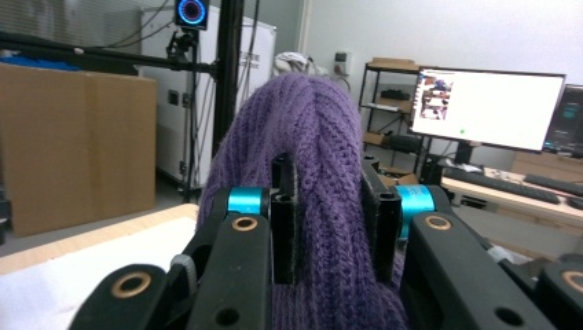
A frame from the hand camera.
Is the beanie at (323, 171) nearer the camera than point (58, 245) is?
Yep

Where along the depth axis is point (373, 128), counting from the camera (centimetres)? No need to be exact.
Approximately 349 cm

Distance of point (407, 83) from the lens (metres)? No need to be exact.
Approximately 3.17 m

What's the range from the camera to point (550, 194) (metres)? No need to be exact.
Approximately 1.27 m

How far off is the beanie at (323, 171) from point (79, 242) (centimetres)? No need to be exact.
Approximately 67 cm

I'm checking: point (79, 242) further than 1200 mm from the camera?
Nope

